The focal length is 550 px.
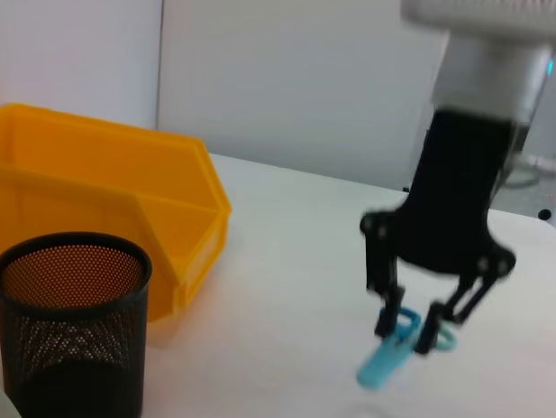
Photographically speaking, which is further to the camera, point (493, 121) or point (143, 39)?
point (143, 39)

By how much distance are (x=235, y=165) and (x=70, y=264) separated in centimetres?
47.4

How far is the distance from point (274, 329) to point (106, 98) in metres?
0.404

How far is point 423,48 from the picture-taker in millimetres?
777

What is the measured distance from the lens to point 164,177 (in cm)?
50.0

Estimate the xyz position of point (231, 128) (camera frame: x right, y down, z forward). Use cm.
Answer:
(-7.4, -12.6, 86.1)

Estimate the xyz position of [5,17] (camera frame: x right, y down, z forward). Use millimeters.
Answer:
(-235, -165, 477)

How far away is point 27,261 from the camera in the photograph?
0.318 metres

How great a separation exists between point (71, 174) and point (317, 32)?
1.396 feet

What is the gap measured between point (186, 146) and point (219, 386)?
0.691ft

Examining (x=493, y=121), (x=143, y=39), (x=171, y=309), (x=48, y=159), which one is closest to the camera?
(x=493, y=121)

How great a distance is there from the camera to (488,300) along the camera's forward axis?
54.4 cm

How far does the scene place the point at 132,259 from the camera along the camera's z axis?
0.334 meters

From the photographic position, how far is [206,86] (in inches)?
33.05

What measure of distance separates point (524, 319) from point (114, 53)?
0.551 meters

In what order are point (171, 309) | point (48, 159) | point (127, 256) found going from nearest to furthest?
point (127, 256) < point (171, 309) < point (48, 159)

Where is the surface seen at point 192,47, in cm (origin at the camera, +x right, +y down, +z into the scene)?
(-12.7, -24.0, 81.7)

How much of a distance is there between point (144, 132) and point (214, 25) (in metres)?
0.367

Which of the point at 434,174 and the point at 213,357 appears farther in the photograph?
the point at 213,357

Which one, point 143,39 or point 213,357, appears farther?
point 143,39

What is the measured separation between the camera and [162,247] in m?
0.372

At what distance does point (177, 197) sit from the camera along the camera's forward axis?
1.658ft

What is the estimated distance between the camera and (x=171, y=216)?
508 millimetres
